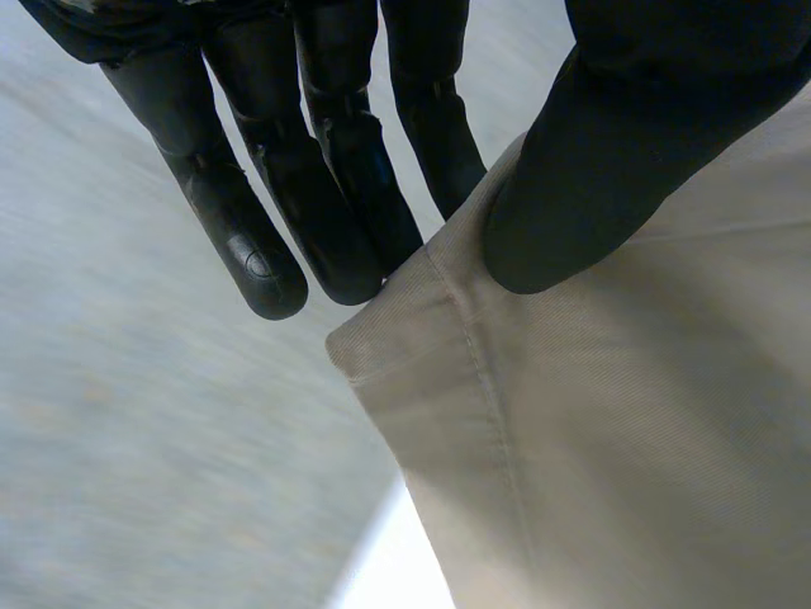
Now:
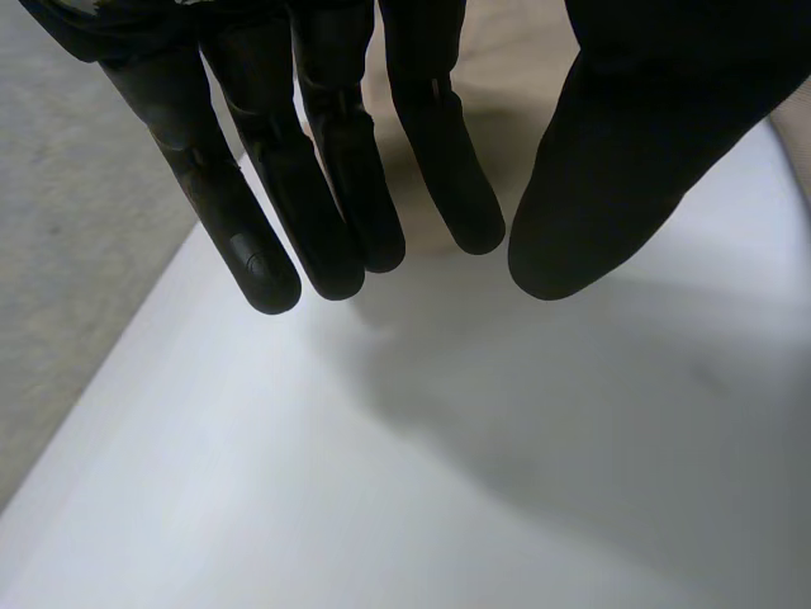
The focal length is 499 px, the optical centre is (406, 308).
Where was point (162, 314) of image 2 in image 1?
[364, 534]
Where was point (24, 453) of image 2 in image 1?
out of view
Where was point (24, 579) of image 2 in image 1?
out of view
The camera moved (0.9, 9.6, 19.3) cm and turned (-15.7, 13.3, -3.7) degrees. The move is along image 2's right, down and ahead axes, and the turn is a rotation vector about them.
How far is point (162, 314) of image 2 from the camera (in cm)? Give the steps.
Match in image 1: (364, 534)
Lens distortion: small
With the camera's turn undone = (364, 534) rotated by (15.7, -13.3, 3.7) degrees = (241, 384)
Disparity in x = 241 - 162 = 79 px
Pixels from centre = 241 - 406 = -165 px
Depth = (focal length * move right - pixels from centre * move ahead) / disparity = (499 * 0.9 - (-165) * 19.3) / 79 = (449.1 - (-3184.5)) / 79 = 3633.6 / 79 = 46.0 cm
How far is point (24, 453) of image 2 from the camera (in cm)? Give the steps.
Match in image 1: out of view, so can't triangulate
Depth by eye: about 47.7 cm
